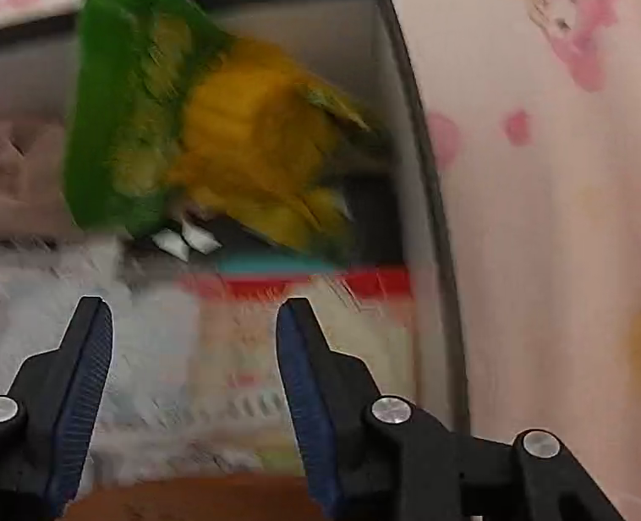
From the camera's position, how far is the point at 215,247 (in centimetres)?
20.1

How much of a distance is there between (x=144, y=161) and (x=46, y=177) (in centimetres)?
4.9

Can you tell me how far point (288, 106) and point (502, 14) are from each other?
163 millimetres

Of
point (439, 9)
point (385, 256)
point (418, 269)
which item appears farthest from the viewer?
point (439, 9)

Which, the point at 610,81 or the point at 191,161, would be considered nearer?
the point at 191,161

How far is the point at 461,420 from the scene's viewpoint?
11.9cm

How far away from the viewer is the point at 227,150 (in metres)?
0.183

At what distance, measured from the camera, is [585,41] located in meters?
0.238

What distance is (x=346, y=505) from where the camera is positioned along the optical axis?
0.075 metres

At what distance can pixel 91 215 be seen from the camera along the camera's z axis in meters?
0.182

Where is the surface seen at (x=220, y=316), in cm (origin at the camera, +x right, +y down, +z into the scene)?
(-3.6, 2.1, 18.7)

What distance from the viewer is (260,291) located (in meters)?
0.191

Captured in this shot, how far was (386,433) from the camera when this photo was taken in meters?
0.081

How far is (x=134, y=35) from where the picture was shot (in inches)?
6.72

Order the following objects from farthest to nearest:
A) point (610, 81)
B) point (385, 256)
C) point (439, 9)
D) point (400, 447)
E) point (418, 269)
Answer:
point (439, 9) → point (610, 81) → point (385, 256) → point (418, 269) → point (400, 447)

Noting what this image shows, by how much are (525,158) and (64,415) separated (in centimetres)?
21.9

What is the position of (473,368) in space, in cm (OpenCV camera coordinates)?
(6.3, 4.4, 20.1)

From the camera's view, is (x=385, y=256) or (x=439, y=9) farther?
(x=439, y=9)

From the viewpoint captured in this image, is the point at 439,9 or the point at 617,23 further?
the point at 439,9

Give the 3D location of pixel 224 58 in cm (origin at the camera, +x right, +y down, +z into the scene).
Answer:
(-3.6, -7.8, 19.0)

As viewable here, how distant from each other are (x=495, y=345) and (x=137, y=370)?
139 mm

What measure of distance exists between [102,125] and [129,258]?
0.056 m

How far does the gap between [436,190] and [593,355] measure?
11.6cm
